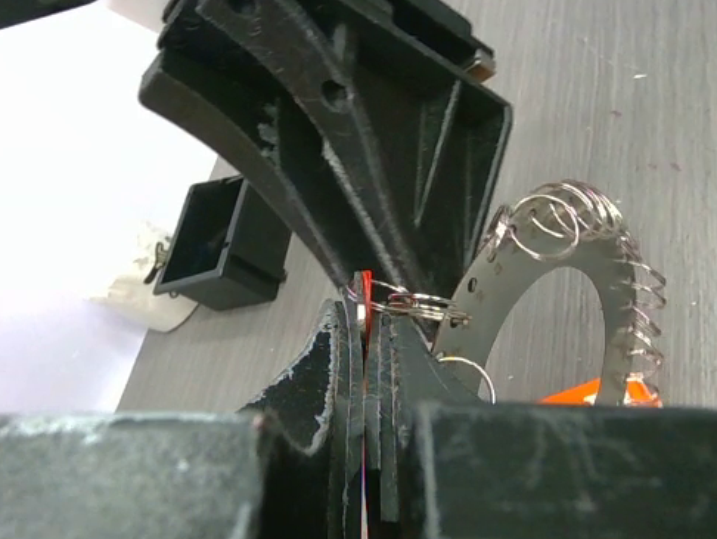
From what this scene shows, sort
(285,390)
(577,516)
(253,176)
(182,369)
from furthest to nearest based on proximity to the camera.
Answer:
(182,369)
(253,176)
(285,390)
(577,516)

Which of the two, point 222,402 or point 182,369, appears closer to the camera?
point 222,402

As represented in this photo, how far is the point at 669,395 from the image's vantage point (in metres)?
0.324

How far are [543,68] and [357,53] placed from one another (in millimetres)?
387

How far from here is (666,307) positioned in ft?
1.130

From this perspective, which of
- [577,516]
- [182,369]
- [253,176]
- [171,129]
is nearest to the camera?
[577,516]

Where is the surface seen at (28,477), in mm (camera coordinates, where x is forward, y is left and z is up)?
(33, 18, -12)

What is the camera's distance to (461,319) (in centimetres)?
16.6

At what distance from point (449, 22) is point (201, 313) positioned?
573 millimetres

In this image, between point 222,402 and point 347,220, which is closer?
point 347,220

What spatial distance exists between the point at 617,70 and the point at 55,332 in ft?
2.187

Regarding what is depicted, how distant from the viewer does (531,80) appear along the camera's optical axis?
19.70 inches

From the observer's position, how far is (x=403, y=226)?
16.6 cm

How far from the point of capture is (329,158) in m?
0.168

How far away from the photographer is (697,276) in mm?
340

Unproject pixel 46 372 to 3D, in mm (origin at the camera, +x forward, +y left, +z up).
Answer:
(694, 365, -120)

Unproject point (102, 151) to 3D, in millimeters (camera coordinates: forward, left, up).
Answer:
(762, 334, 155)

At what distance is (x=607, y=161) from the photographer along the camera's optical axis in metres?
0.415

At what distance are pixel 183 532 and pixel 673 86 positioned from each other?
1.529ft

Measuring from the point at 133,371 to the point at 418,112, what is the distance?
66.1cm

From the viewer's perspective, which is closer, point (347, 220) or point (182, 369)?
point (347, 220)

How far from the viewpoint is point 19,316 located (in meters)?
0.678

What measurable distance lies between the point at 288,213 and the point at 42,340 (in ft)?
2.034
